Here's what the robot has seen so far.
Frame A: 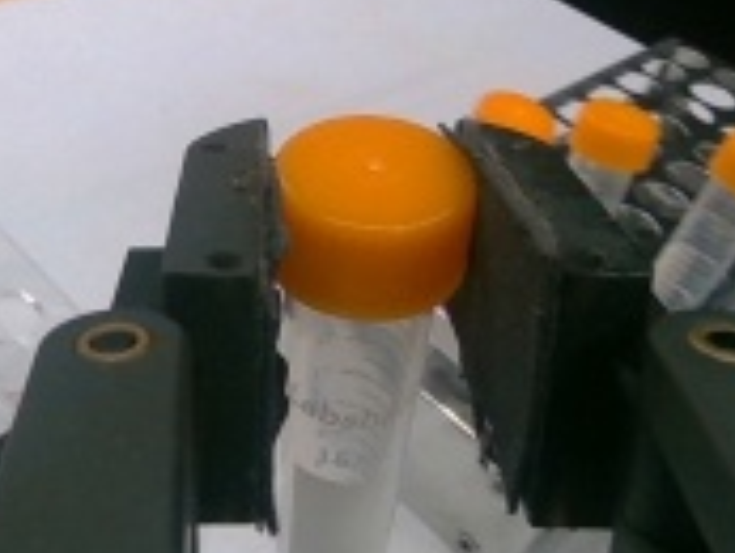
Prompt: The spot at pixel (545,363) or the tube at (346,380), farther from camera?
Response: the tube at (346,380)

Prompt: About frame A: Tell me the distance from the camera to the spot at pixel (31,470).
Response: 5.6 cm

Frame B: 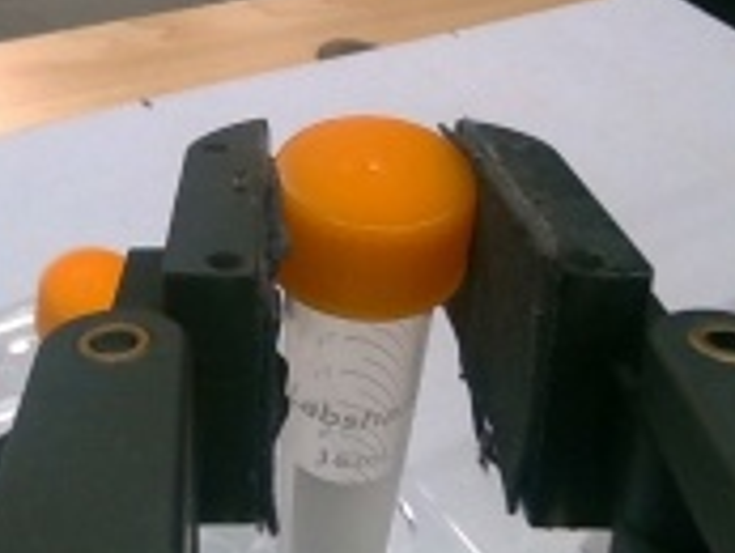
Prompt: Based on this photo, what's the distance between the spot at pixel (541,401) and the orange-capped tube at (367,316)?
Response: 2.1 cm

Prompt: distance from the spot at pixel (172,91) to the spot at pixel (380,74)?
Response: 10.9 cm

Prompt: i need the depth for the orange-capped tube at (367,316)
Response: 9.6 cm

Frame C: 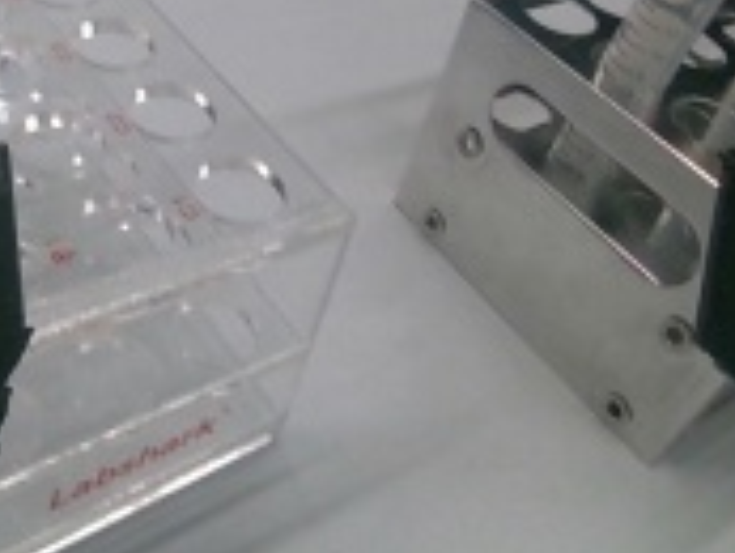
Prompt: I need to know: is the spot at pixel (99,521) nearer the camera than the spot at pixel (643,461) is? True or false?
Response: true

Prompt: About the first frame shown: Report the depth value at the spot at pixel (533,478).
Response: 8.4 cm

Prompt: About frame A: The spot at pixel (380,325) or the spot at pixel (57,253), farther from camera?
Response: the spot at pixel (57,253)

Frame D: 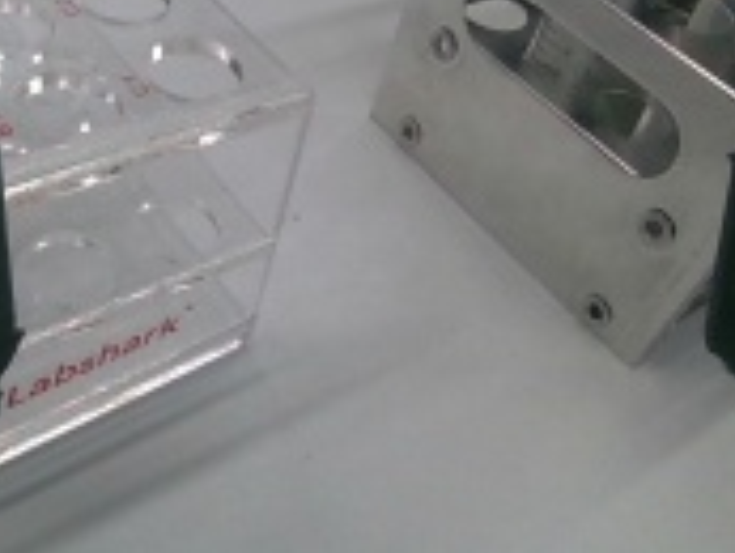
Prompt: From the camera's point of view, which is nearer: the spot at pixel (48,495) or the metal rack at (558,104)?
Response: the spot at pixel (48,495)

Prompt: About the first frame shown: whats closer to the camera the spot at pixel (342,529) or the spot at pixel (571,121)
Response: the spot at pixel (342,529)

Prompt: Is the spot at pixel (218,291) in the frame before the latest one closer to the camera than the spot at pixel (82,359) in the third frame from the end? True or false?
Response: false

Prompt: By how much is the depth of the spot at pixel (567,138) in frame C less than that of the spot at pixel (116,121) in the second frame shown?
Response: 17.3 cm

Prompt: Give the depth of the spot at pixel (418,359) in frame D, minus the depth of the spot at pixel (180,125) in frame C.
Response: 4.3 cm

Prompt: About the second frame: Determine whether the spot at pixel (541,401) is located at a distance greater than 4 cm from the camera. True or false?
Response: true

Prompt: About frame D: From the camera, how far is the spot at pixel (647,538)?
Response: 20.3 cm

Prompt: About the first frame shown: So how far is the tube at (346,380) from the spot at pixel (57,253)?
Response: 26.0 cm

